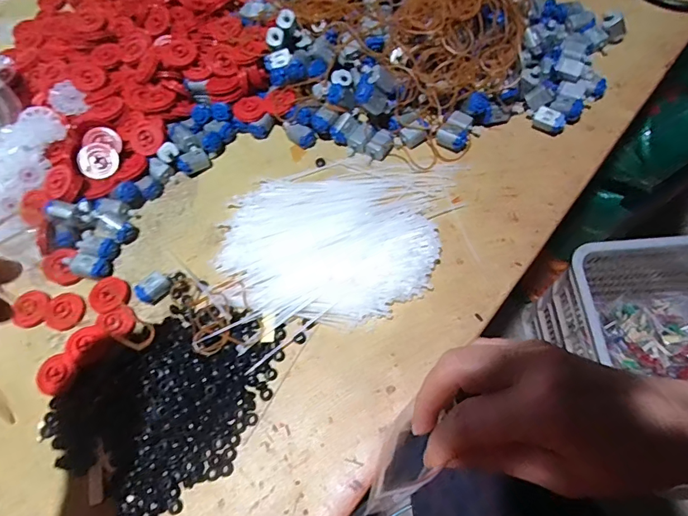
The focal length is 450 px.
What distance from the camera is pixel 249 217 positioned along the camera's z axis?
0.396m

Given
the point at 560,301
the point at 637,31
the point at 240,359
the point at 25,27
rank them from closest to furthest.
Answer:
1. the point at 240,359
2. the point at 637,31
3. the point at 25,27
4. the point at 560,301

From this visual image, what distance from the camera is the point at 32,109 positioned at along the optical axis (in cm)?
43.6

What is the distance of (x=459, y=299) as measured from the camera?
0.359 metres

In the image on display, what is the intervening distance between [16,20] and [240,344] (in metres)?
0.506

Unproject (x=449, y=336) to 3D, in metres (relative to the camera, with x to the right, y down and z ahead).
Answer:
(0.082, 0.061, 0.344)

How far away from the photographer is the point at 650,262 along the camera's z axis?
3.057 ft

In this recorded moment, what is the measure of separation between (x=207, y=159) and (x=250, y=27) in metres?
0.147

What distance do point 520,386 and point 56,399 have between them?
33.6 centimetres

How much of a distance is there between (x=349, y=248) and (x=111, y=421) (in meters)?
0.223

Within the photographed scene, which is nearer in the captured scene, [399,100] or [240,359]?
[240,359]

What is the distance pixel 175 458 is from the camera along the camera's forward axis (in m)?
0.319

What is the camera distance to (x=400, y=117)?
0.426 m

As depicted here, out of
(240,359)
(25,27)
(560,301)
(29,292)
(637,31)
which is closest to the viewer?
(240,359)

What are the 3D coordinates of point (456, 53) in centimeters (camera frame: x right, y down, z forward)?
(10.2, -18.6, 40.5)

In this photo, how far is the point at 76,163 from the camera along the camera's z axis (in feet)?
1.343

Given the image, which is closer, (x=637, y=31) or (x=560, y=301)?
(x=637, y=31)

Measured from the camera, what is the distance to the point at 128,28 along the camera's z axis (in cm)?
48.7

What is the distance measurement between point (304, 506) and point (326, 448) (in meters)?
0.040

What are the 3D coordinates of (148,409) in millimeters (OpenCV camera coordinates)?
(-142, 110, 324)

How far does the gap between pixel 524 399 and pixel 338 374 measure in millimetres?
161

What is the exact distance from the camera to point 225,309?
14.12 inches
